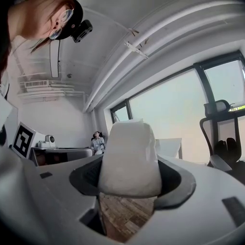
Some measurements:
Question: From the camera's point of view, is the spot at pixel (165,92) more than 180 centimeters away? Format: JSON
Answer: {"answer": false}

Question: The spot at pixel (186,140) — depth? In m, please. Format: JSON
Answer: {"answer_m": 0.948}

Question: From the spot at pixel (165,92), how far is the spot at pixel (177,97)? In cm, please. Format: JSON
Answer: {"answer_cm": 23.6}

